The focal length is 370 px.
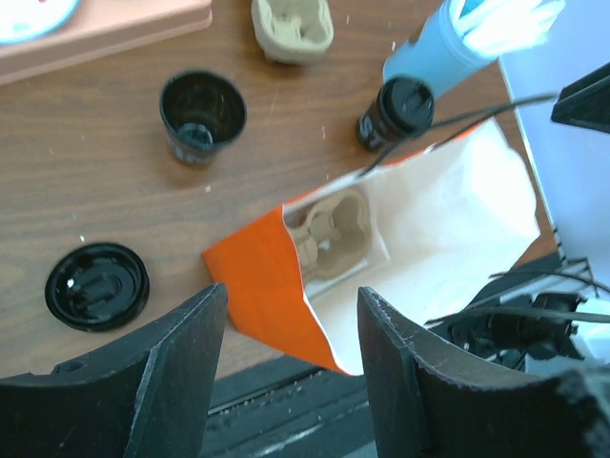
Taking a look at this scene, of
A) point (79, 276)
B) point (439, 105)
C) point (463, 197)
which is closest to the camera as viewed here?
point (463, 197)

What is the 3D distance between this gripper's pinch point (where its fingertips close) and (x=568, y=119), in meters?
0.236

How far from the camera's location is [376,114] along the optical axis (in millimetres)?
501

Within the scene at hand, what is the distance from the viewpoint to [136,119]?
0.451 m

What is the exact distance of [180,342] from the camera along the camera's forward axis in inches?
3.72

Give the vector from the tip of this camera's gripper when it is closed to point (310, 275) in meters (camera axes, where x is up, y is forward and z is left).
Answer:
(-0.031, 0.327, -0.007)

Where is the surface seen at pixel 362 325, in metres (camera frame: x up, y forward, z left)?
(-0.034, 0.135, -0.019)

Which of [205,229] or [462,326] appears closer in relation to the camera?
[205,229]

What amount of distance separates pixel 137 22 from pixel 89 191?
21.1 cm

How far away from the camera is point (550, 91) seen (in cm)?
75.1

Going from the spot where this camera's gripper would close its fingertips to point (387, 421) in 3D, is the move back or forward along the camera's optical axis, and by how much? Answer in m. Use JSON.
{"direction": "back", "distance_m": 0.053}

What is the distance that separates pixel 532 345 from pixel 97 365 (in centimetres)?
56.7

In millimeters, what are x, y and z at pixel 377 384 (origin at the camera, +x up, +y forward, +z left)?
(-44, 107, -19)

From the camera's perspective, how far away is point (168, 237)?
0.443 metres

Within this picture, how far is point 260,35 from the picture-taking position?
48.4cm

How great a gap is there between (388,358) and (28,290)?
0.423 metres

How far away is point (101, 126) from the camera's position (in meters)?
0.434

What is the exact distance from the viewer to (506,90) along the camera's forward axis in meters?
0.753

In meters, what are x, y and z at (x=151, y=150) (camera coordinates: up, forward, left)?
(0.100, 0.452, 0.196)

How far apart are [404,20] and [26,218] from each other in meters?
0.663

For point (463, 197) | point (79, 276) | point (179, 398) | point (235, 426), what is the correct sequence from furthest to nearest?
point (235, 426), point (79, 276), point (463, 197), point (179, 398)

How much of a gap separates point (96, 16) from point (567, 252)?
921mm

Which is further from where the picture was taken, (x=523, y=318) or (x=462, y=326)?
(x=462, y=326)

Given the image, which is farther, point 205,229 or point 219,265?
point 205,229

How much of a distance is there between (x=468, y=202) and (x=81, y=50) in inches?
18.05

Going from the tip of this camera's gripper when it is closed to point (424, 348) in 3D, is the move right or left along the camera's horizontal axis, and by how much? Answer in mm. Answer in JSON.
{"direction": "right", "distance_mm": 34}

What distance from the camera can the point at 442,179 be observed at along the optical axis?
35.2 cm
